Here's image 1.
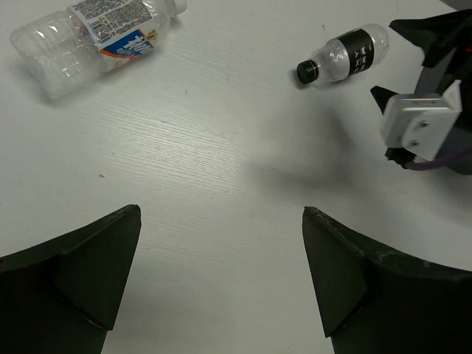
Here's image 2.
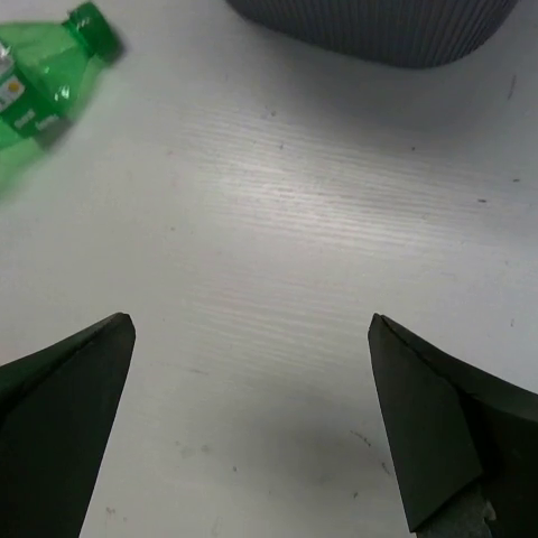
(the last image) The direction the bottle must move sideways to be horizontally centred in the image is right.
